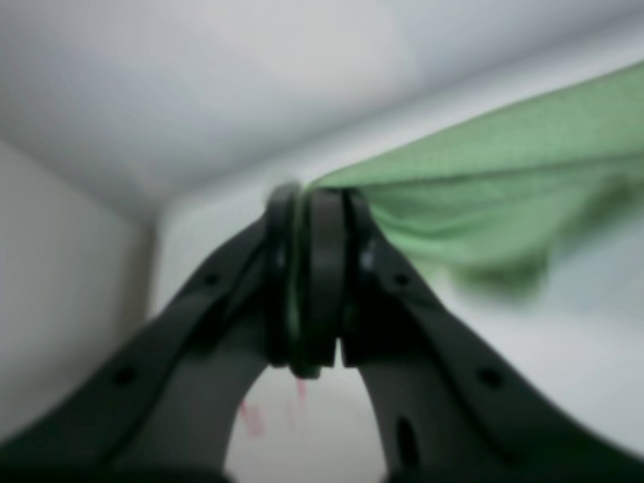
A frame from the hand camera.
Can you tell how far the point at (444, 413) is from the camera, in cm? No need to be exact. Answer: 6
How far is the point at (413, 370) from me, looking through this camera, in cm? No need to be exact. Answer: 8
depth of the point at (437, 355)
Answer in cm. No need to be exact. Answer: 7
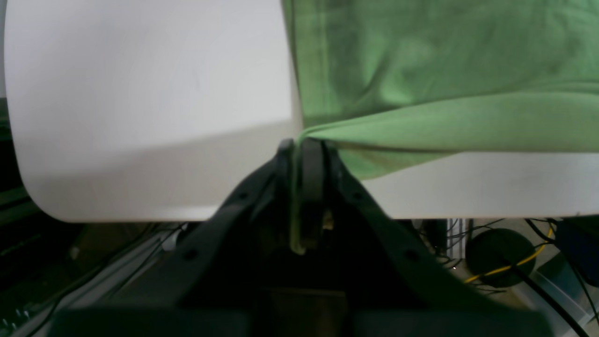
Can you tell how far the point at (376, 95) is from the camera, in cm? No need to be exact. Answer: 15
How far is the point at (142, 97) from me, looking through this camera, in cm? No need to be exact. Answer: 20
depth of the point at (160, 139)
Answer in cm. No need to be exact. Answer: 20
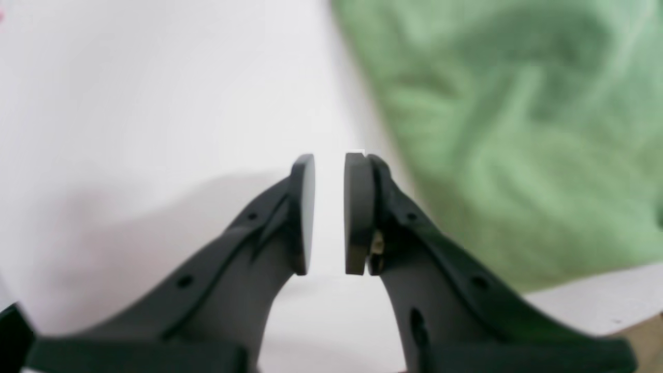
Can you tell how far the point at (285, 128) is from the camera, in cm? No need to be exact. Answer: 15
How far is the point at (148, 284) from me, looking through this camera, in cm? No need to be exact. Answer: 22
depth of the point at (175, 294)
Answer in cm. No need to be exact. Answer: 6
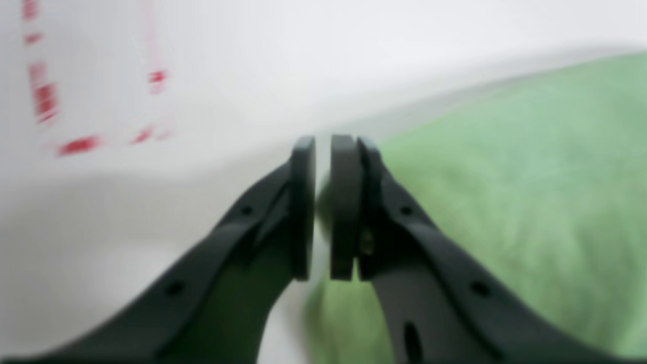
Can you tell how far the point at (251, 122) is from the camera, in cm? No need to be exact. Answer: 21
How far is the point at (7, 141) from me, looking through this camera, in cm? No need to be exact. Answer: 23
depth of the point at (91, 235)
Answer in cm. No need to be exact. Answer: 21
